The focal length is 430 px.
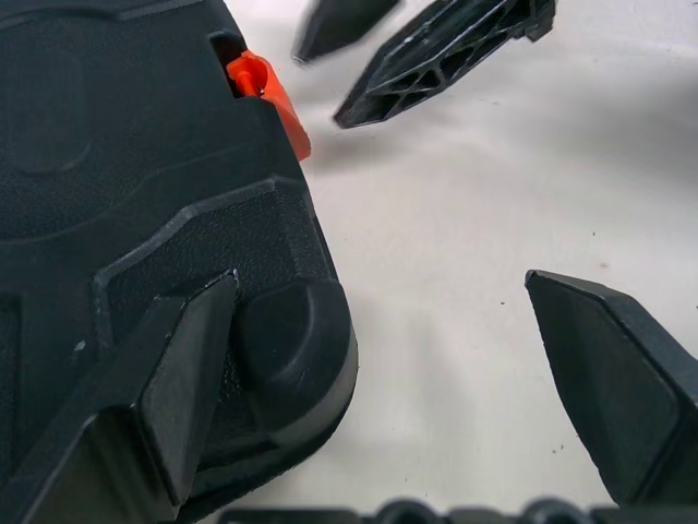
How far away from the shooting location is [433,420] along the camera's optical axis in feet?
0.462

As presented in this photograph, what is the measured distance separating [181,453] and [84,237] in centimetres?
6.6

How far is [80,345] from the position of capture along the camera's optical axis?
93mm

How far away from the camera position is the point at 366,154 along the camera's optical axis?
0.651ft

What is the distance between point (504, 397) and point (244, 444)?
9.2cm

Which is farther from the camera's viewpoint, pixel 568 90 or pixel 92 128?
pixel 568 90

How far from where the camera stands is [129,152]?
0.395ft

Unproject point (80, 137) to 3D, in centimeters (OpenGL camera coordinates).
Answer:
(-7.8, 3.7, -12.3)

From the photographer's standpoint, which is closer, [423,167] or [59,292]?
[59,292]

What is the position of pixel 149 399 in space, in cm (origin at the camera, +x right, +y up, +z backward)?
(-2.8, -1.9, -6.0)

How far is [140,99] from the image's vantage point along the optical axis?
0.430 feet

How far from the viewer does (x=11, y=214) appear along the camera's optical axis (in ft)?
0.359

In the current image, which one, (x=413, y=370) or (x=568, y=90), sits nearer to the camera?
(x=413, y=370)

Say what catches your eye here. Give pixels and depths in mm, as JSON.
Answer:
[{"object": "latch", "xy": [266, 92], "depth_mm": 143}]

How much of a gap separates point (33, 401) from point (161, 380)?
0.148 ft

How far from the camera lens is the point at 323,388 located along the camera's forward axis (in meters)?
0.092

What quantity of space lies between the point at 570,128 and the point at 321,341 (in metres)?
0.185

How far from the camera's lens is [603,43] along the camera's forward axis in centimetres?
24.6
